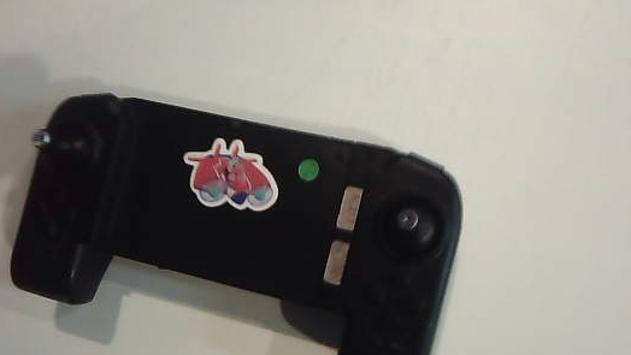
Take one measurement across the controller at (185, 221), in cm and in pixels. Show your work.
Real size ≈ 20.6 cm
Edge pixels: (32, 183), (444, 286)
Size in the image = sqrt((444 - 32)^2 + (286 - 183)^2) = 425 px
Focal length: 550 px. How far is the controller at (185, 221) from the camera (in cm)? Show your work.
Depth = focal length * real size / size in the image = 550 * 20.6 / 425 = 26.7 cm
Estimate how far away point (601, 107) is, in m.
0.244
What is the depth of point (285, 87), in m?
0.279
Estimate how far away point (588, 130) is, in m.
0.246
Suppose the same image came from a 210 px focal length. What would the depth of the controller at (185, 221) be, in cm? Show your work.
Depth = focal length * real size / size in the image = 210 * 20.6 / 425 = 10.2 cm
